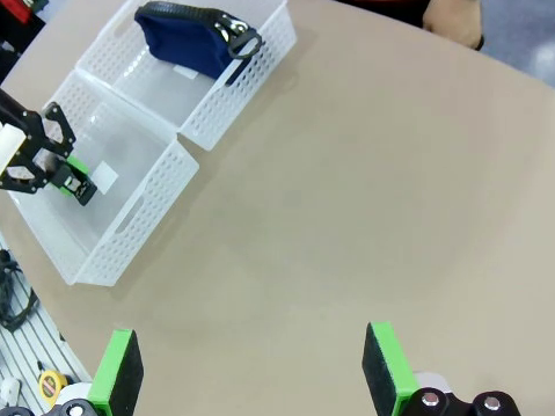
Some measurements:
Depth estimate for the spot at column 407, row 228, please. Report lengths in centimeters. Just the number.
40.1
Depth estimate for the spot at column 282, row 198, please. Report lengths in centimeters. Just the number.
46.1
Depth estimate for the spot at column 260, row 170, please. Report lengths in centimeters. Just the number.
48.5
